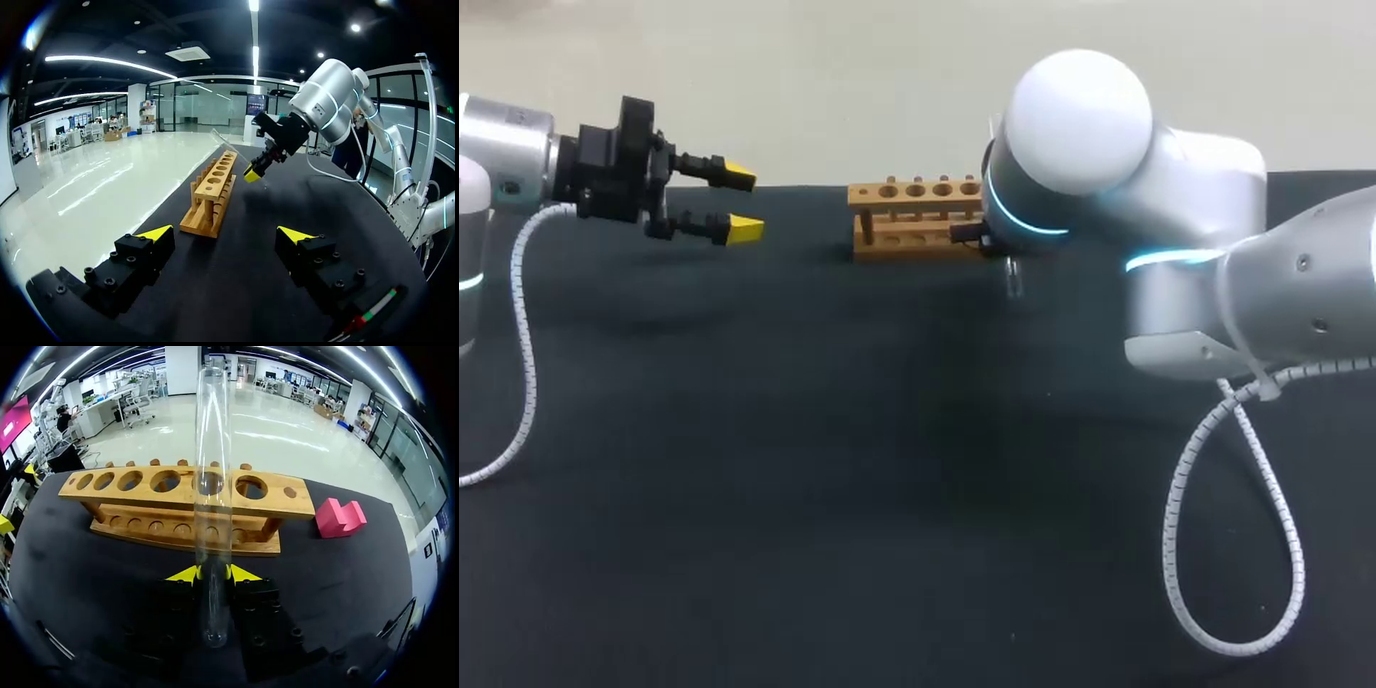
The estimated distance from the wooden rack located at (141, 498) to point (319, 418) is 5.40 meters.
Of the pair the wooden rack located at (141, 498) and point (306, 396), the one farther out is point (306, 396).
Seen from the camera, point (319, 418) lies at a depth of 3.28 meters.
Point (285, 399) has a depth from the camera of 4.01 meters.
